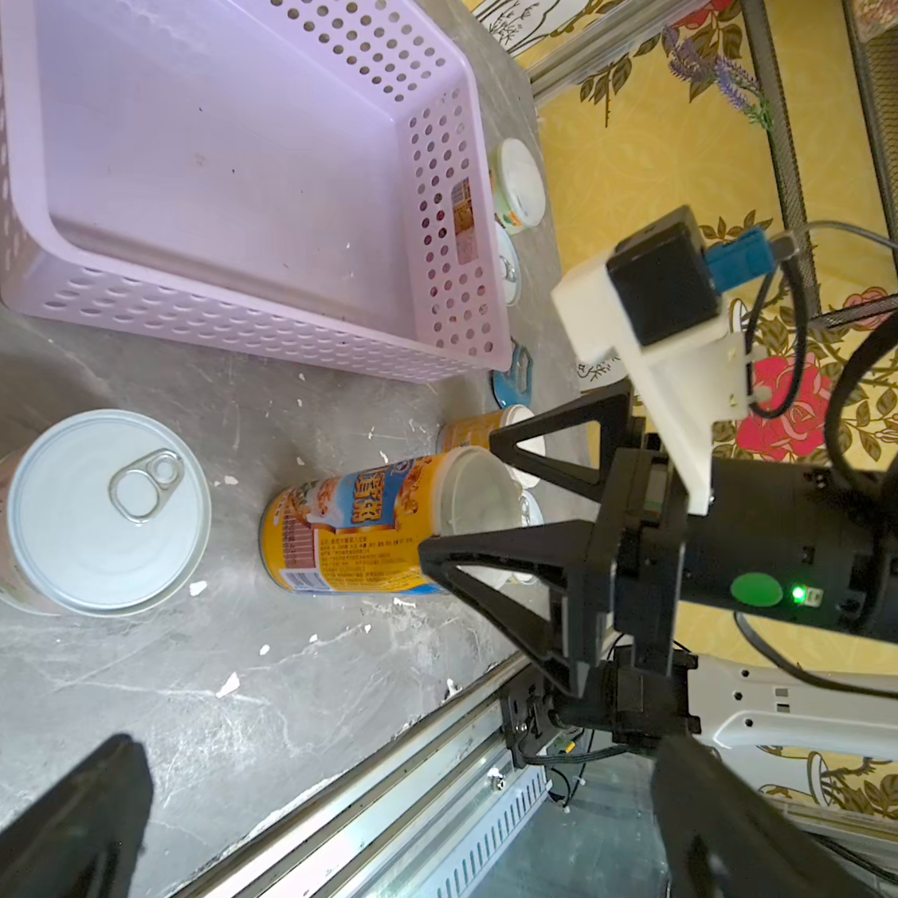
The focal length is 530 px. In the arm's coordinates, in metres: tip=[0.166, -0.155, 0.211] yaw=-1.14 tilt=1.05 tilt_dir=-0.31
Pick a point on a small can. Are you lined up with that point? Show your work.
Small can: pixel (343, 529)
Going straight down, the gripper lands at: (23, 669)
Offset right in the picture ≈ 0.117 m
Offset up in the picture ≈ 0.061 m
Picture right, in the arm's axes = (cos(yaw), sin(yaw)) = (cos(-1.14), sin(-1.14)) = (0.418, -0.909)
Picture up, in the arm's axes = (-sin(yaw), cos(yaw)) = (0.909, 0.418)
Move = offset right * picture right + offset up * picture up = 0.117 * (0.418, -0.909) + 0.061 * (0.909, 0.418) = (0.104, -0.081) m
Goal = tip + move = (0.166, -0.155) + (0.104, -0.081) = (0.270, -0.236) m
Distance to move = sqrt(0.104^2 + (-0.081)^2) = 0.132 m
Lined up (within 0.02 m)? 0.132 >= 0.02, so no
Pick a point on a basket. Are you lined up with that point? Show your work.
Basket: pixel (242, 177)
Going straight down, the gripper lands at: (23, 669)
Offset right in the picture ≈ 0.087 m
Offset up in the picture ≈ 0.281 m
Picture right, in the arm's axes = (cos(yaw), sin(yaw)) = (cos(-1.14), sin(-1.14)) = (0.418, -0.909)
Picture up, in the arm's axes = (-sin(yaw), cos(yaw)) = (0.909, 0.418)
Move = offset right * picture right + offset up * picture up = 0.087 * (0.418, -0.909) + 0.281 * (0.909, 0.418) = (0.292, 0.038) m
Goal = tip + move = (0.166, -0.155) + (0.292, 0.038) = (0.458, -0.117) m
Distance to move = sqrt(0.292^2 + 0.038^2) = 0.294 m
Lined up (within 0.02 m)? 0.294 >= 0.02, so no
